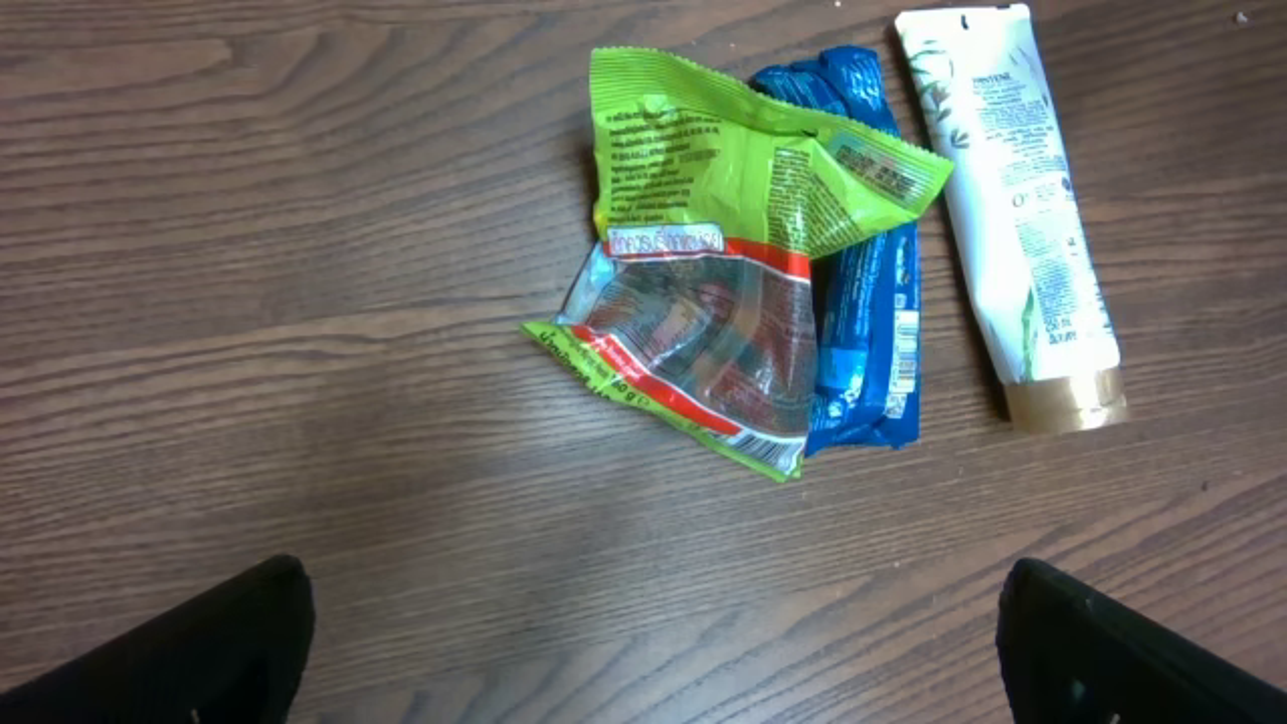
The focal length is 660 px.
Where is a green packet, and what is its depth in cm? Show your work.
Pixel: (753, 182)
Edge pixels: (631, 402), (777, 102)
Size in pixels = √((777 - 631)² + (402 - 102)²) = 334 px
Real size ≈ 12.8 cm
Depth = focal length · real size / size in pixels = 660 · 12.8 / 334 = 25.3 cm
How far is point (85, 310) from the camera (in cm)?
25.9
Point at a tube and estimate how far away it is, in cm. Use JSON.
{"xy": [968, 43], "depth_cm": 31.6}
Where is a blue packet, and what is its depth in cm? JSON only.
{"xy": [869, 340], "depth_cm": 28.0}
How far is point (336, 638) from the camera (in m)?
0.271
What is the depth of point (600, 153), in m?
0.261
